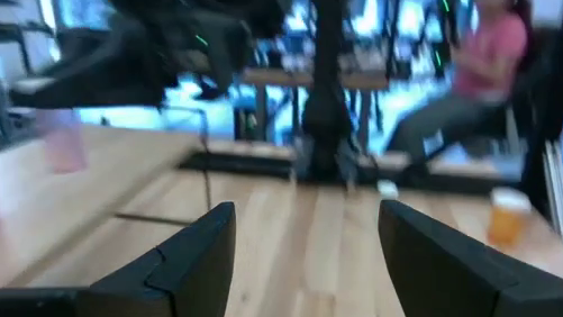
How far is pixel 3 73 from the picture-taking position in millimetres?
3425

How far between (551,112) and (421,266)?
2.146 ft

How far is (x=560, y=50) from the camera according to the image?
554mm

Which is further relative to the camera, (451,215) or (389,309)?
(451,215)

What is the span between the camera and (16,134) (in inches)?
130.39

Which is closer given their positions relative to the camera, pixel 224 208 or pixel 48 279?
pixel 224 208

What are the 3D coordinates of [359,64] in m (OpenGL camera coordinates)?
(0.438, 0.532, -2.064)

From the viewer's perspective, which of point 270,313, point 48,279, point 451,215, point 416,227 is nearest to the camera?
point 416,227

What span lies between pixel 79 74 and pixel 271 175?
520mm

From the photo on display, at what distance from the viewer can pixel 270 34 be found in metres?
0.361

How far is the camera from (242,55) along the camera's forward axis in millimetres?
250

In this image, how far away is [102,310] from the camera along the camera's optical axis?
3.9cm

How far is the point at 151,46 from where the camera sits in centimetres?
23.9

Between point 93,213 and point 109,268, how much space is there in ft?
0.657

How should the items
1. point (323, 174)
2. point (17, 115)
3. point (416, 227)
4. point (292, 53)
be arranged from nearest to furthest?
point (416, 227)
point (323, 174)
point (292, 53)
point (17, 115)

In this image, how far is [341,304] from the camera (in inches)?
16.11

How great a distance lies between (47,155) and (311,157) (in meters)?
0.441

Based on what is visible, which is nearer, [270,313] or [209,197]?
[270,313]

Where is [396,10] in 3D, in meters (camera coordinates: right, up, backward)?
(0.750, 0.969, -2.380)

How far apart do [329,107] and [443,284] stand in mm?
578

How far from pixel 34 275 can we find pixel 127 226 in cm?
32.2

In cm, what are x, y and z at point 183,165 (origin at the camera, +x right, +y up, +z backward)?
(-20.4, -1.5, -75.5)

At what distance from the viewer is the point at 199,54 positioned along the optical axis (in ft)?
0.795
